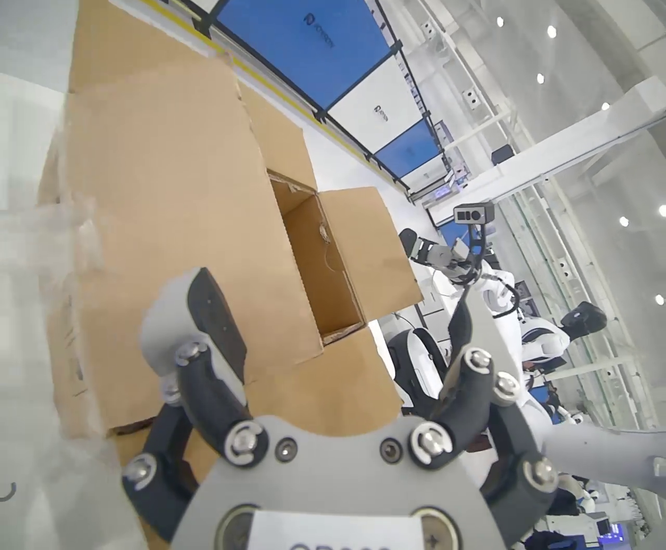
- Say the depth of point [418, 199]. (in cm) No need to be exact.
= 649
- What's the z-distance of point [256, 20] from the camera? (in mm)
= 1838
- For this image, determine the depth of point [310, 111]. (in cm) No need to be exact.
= 293
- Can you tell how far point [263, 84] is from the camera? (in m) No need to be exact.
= 2.22
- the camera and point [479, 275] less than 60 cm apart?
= yes
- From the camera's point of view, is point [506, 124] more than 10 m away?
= no
